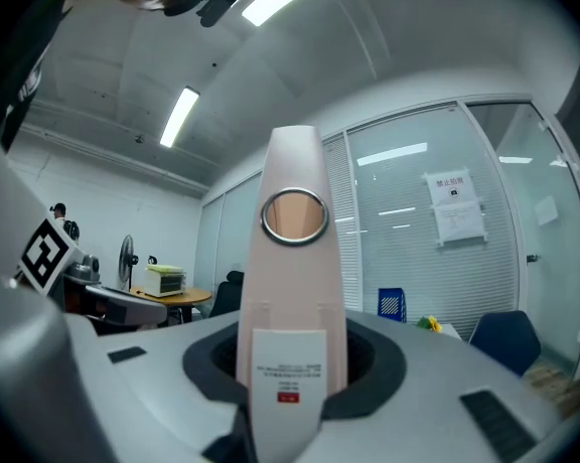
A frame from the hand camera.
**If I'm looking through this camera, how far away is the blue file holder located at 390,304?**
~44.6 centimeters

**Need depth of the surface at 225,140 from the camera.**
~269.9 centimeters

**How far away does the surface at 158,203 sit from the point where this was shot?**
~254.7 centimeters

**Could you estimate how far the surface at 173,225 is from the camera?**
~271.6 centimeters

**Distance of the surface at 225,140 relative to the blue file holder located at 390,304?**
~351.9 centimeters

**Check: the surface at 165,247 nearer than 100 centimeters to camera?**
no

